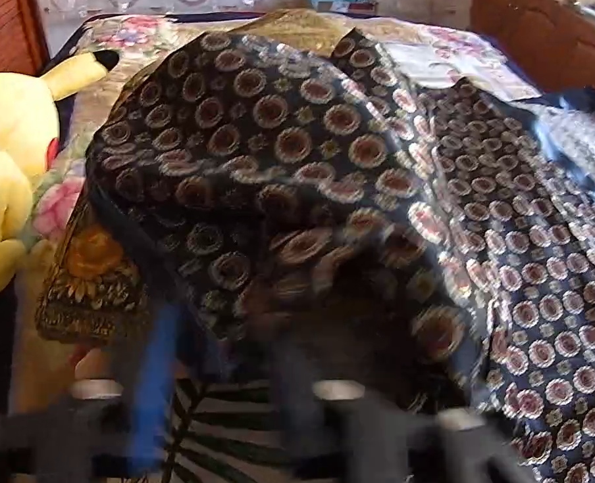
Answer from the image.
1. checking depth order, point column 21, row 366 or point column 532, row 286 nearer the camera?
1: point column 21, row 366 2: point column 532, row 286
2
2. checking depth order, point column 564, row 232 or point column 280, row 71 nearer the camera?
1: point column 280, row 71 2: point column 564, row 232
1
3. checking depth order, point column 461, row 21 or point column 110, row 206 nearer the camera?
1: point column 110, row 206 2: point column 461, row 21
1
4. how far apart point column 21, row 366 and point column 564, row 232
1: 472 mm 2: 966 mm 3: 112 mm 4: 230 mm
1
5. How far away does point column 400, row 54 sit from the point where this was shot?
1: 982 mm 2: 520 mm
1
